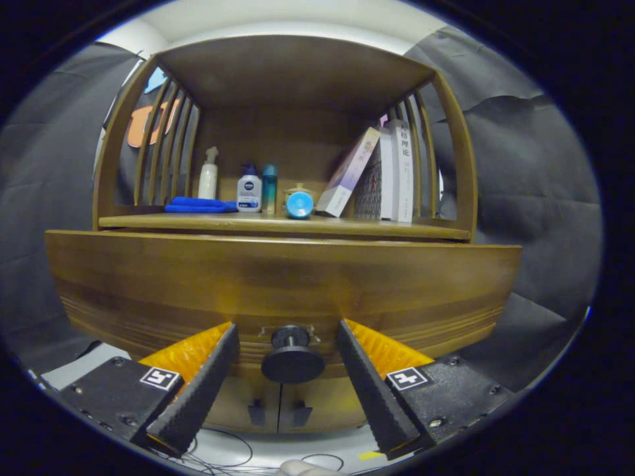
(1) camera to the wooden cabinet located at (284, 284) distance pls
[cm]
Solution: 14cm
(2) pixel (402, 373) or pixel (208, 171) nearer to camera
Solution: Pixel (402, 373)
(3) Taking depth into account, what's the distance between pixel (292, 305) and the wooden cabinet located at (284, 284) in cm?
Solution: 2cm
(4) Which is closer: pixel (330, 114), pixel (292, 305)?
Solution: Pixel (292, 305)
